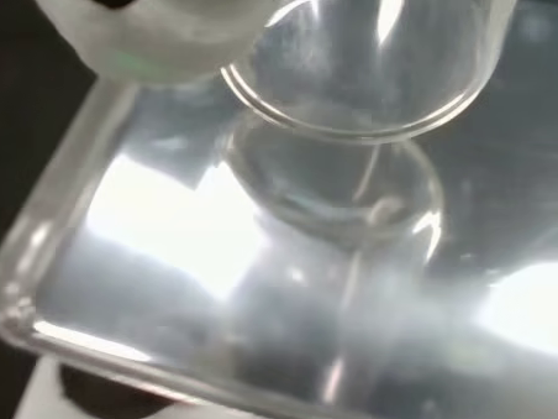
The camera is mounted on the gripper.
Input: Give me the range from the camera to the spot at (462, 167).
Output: Close to 0.267m.
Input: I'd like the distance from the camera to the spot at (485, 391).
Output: 0.211m from the camera.
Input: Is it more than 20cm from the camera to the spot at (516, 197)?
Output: Yes
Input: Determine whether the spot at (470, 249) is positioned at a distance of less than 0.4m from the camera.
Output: Yes
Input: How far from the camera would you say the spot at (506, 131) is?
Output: Somewhere near 0.281m.
